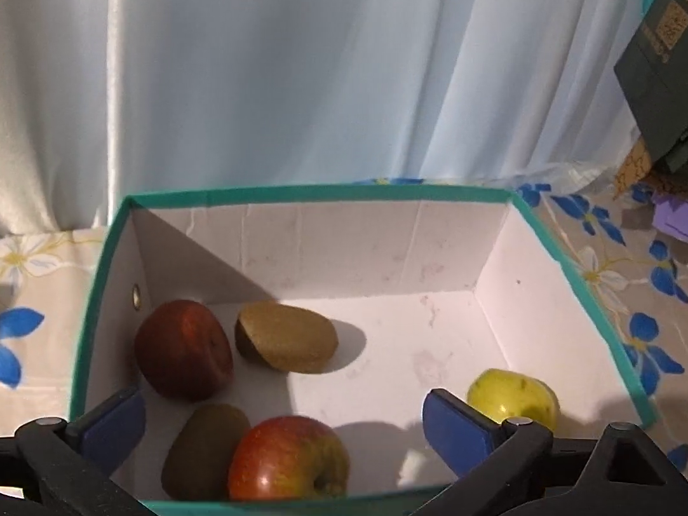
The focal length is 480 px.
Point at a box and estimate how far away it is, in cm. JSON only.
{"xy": [573, 277], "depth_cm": 26.1}
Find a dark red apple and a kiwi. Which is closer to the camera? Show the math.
Dark red apple: pixel (184, 349), depth ~ 27.4 cm
Kiwi: pixel (287, 337), depth ~ 31.3 cm
Comparison: 27.4 < 31.3
Closer to the camera: dark red apple
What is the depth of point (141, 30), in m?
0.311
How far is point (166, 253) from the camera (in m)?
0.332
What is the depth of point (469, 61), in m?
0.426
